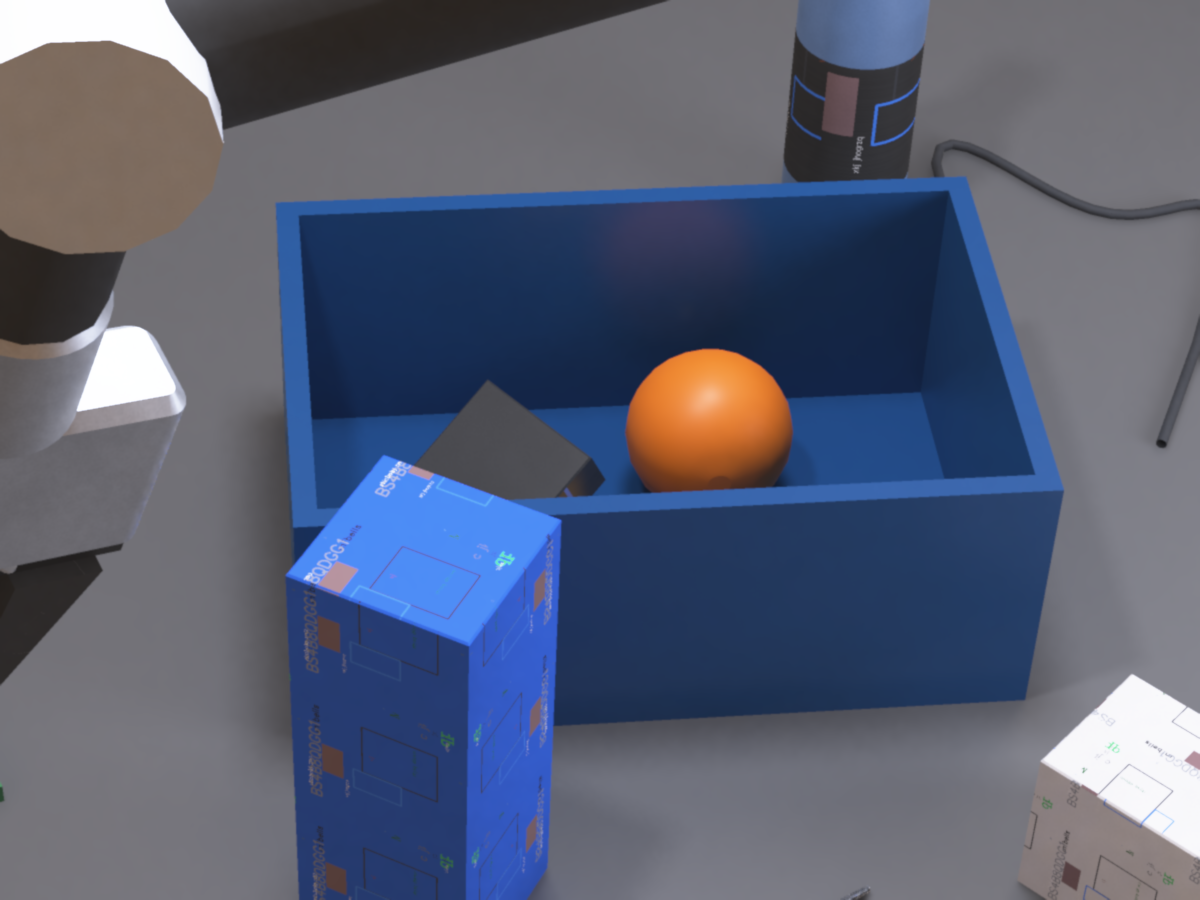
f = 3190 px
Question: Let me know the depth of the spot at pixel (x=821, y=736). (in feet)
Answer: 4.3

Question: Where along the depth axis is the spot at pixel (x=1193, y=748), counting from the camera in feet?
Answer: 4.0

Question: what depth is the spot at pixel (x=1084, y=225) at
(in feet)
Answer: 5.1

Question: Can you tell how far the box at (x=423, y=693) is from the camera in feet?
Answer: 3.6

Question: depth from camera for the spot at pixel (x=1183, y=198)
(in feet)
Answer: 5.2

Question: The spot at pixel (x=833, y=131): how much farther than the spot at pixel (x=936, y=530) in feet?
Answer: 0.8

